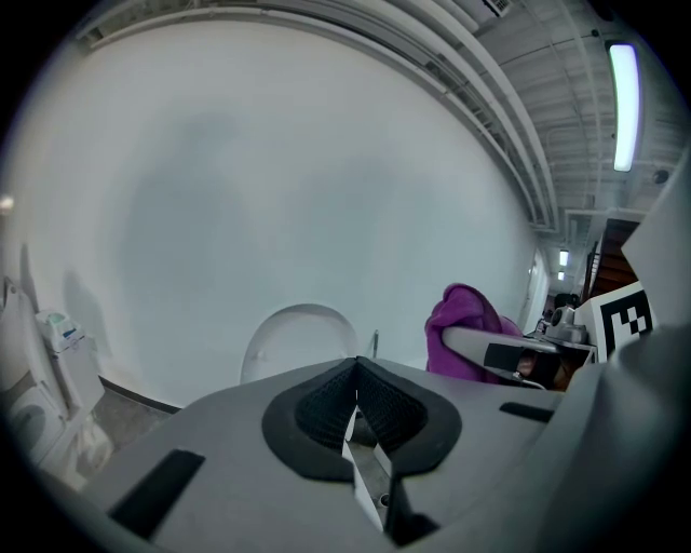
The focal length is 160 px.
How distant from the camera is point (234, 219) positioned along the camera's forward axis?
1.899 feet

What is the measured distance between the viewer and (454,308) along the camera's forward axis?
135 millimetres

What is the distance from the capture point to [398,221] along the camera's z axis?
2.905ft

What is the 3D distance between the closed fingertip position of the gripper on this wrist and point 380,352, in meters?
1.006

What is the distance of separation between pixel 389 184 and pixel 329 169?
0.335 m

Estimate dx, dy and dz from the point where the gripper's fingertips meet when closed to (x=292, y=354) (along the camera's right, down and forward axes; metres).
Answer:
(-0.194, 0.189, 0.351)

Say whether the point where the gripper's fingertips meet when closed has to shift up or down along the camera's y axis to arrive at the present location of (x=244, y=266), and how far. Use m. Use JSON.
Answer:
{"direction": "up", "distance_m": 0.097}

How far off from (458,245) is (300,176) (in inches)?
46.32

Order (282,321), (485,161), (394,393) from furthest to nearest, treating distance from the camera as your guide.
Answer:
(485,161) > (282,321) > (394,393)

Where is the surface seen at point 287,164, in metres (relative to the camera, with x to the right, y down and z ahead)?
(-0.287, -0.495, 0.617)

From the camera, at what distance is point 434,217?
991 mm

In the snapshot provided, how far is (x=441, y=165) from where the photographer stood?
3.115ft

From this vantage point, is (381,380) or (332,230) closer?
(381,380)

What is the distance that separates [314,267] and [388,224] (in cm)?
45.6

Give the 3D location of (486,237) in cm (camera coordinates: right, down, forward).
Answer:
(129.9, -38.2, 131.3)

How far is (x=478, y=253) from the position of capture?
1289 millimetres

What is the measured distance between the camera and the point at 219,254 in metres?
0.577

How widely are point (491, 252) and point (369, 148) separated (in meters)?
1.577

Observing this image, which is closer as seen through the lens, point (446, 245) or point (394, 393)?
point (394, 393)

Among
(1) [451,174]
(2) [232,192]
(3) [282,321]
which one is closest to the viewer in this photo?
(3) [282,321]

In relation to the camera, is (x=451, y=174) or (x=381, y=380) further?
(x=451, y=174)

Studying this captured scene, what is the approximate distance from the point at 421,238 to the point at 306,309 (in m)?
0.828

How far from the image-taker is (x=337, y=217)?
2.457 feet

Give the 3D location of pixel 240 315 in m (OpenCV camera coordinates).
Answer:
(-0.506, 0.179, 0.645)

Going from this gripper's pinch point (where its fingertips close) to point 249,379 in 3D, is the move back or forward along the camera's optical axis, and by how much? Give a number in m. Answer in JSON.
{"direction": "forward", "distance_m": 0.251}

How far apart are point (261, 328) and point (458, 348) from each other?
45.3 cm

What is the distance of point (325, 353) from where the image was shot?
0.509m
